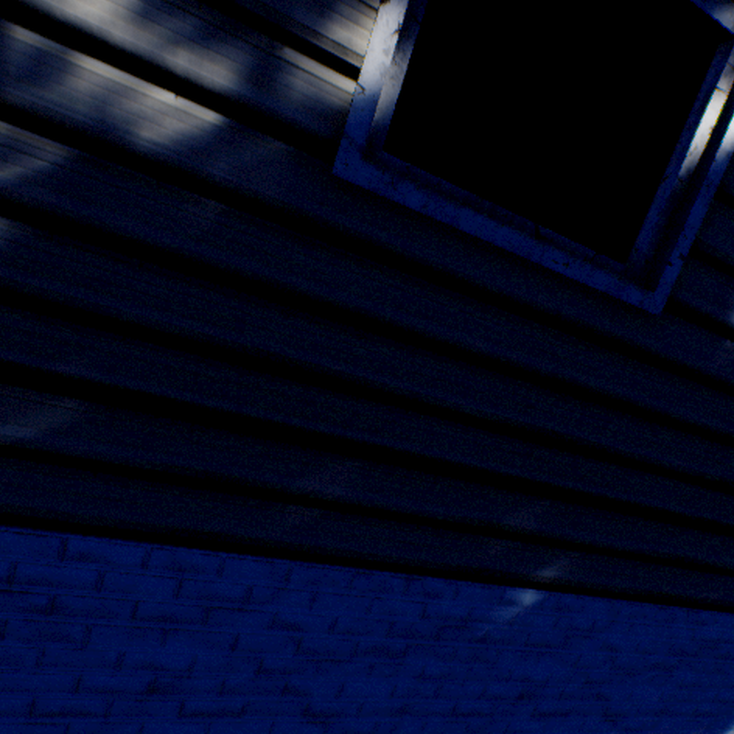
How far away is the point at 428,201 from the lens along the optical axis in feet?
4.00

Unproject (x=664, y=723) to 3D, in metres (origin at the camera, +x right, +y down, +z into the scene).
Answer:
(1.33, 1.59, 1.98)

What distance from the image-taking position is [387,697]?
1.56m

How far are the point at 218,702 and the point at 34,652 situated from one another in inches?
19.8

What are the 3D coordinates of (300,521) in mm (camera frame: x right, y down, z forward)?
(-178, 428, 1344)

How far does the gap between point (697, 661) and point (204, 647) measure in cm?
202

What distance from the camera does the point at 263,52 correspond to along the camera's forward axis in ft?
3.58

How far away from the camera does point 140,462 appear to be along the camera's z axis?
1211mm

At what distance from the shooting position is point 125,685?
1.33 meters

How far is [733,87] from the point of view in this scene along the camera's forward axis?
1389 mm

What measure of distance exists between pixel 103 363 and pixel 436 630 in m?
1.25

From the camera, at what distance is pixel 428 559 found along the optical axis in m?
1.47

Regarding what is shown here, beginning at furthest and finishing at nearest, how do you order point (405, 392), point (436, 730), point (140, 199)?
point (436, 730)
point (405, 392)
point (140, 199)

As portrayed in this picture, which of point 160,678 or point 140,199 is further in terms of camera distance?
point 160,678

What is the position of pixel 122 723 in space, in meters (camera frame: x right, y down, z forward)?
(-0.68, 1.00, 1.35)

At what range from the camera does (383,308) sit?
49.8 inches

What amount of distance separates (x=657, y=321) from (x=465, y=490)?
778mm

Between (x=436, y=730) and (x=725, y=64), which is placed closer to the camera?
(x=725, y=64)

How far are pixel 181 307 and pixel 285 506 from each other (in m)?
0.56

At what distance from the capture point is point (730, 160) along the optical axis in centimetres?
141

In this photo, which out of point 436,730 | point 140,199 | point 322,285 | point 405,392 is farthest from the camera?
point 436,730

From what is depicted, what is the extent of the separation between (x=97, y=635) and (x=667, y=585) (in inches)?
75.9

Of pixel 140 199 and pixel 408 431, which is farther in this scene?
pixel 408 431
